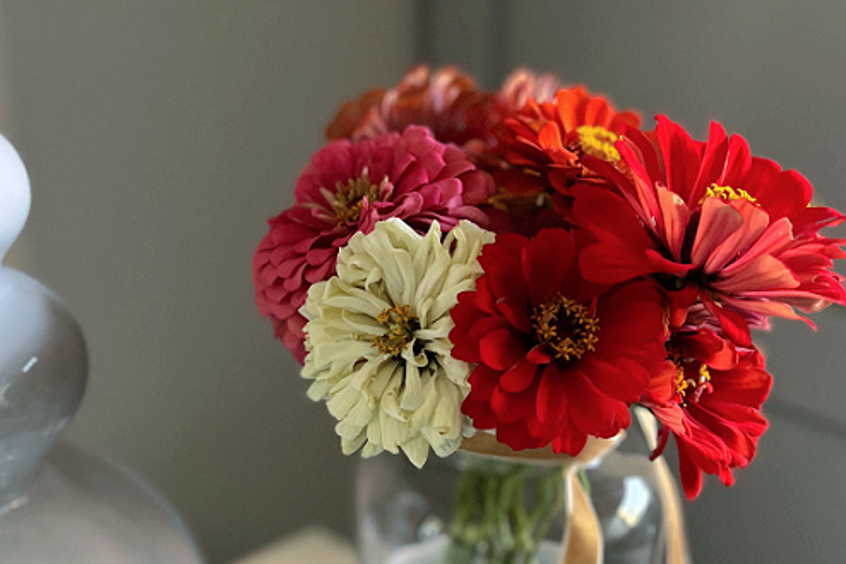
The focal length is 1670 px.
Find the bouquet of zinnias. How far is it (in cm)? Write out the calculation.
Location: (542, 273)
Endpoints: (259, 252), (845, 294)
Size in pixels = sqrt((845 - 259)^2 + (294 - 252)^2) = 588 px
Real size ≈ 22.8 cm
Depth = focal length * real size / size in pixels = 1670 * 22.8 / 588 = 64.8 cm
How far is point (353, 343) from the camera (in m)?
0.65
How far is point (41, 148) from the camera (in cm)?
100.1
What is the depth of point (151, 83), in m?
1.04
